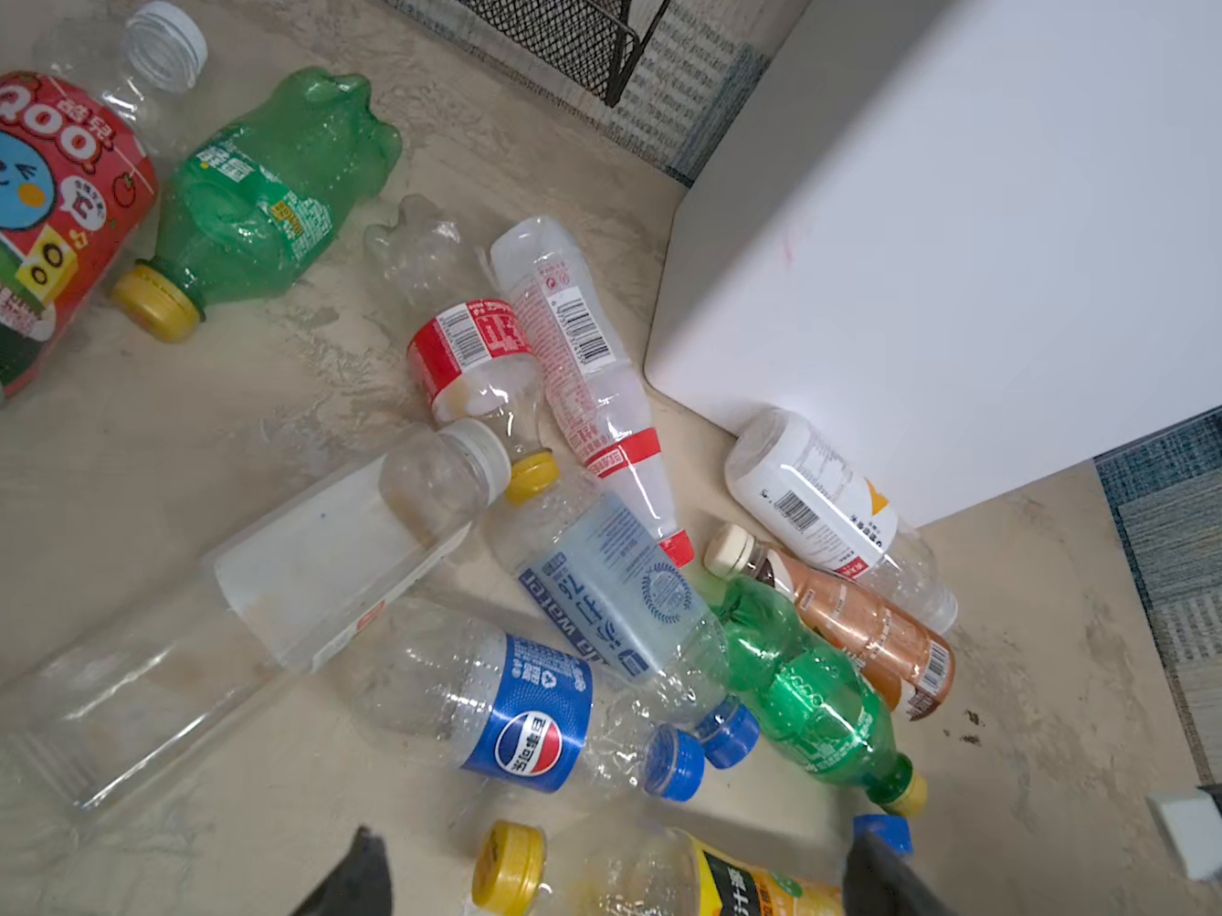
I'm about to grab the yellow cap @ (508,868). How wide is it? Approx. 2.7 centimeters.
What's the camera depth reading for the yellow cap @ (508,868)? Approx. 23.1 centimeters.
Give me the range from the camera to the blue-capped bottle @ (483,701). Approx. 23.6 centimeters.
